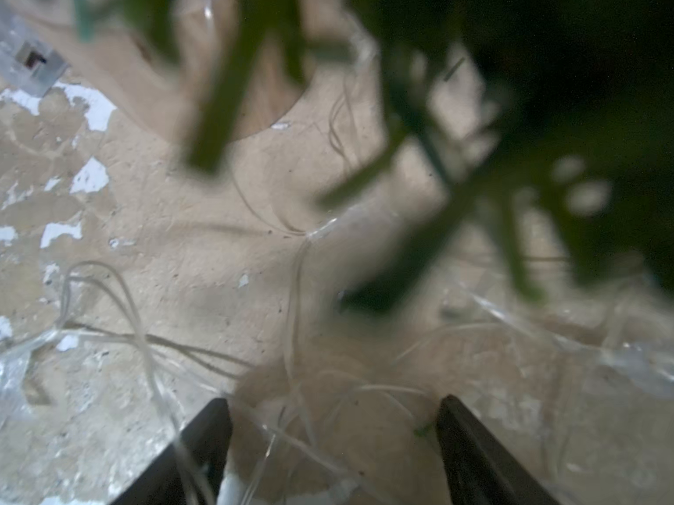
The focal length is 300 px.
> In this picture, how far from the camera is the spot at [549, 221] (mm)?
roughly 111 millimeters
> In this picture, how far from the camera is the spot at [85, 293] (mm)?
roughly 108 millimeters
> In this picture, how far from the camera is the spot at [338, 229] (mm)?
roughly 111 millimeters
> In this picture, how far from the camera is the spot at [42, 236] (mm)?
roughly 112 millimeters
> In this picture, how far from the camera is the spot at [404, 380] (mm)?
roughly 102 millimeters
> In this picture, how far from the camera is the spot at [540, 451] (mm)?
roughly 98 millimeters
